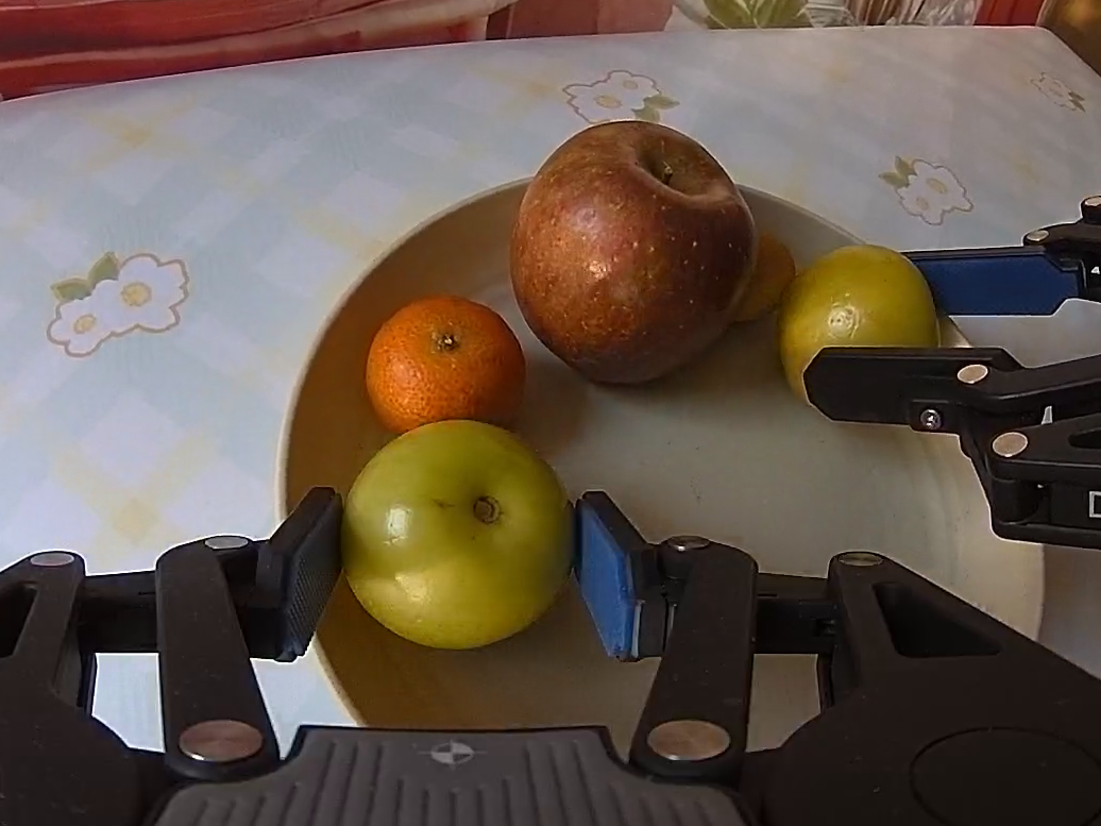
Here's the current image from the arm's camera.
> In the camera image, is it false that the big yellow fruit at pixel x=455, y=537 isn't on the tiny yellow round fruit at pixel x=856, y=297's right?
No.
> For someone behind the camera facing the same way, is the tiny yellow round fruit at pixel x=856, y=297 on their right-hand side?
Yes.
